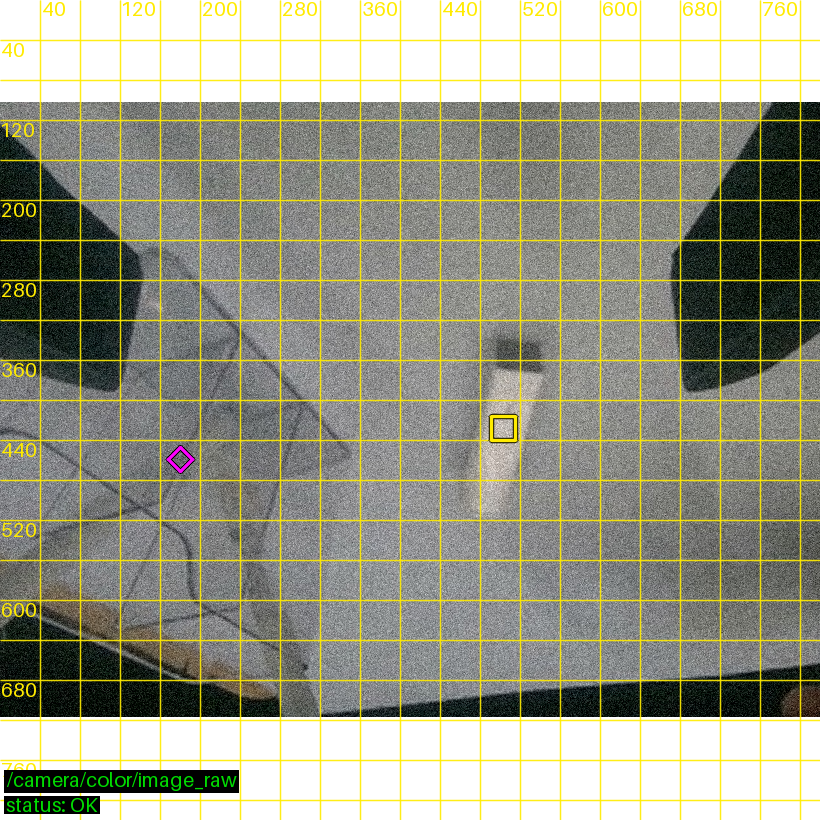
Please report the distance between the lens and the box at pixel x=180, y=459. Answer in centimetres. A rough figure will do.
17cm
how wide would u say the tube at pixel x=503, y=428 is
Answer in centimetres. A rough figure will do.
2cm
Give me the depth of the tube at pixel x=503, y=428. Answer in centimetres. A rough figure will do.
22cm
